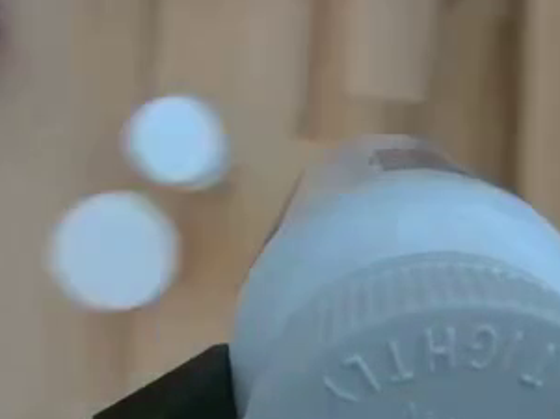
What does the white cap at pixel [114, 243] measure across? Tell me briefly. My estimate is 0.047 metres.
